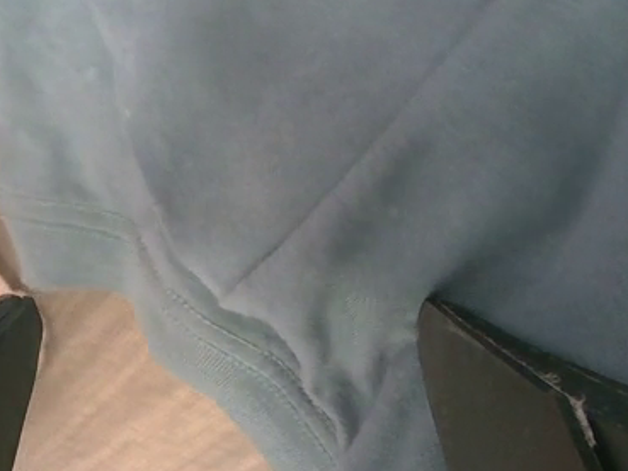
the spot at (405,371) distance from viewpoint ... 0.153 m
the spot at (319,364) depth value ... 0.162 m
the spot at (417,313) depth from viewpoint ... 0.148 m
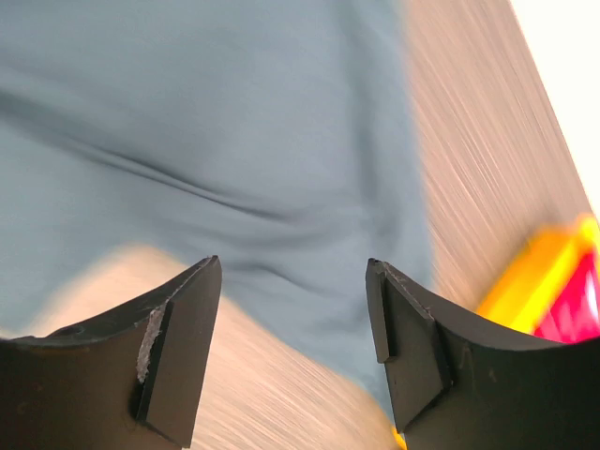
the spot at (569,207) distance from viewpoint ... 0.534 m
the spot at (406,317) depth value ... 0.100 m
the spot at (62,211) depth from viewpoint ... 0.236 m
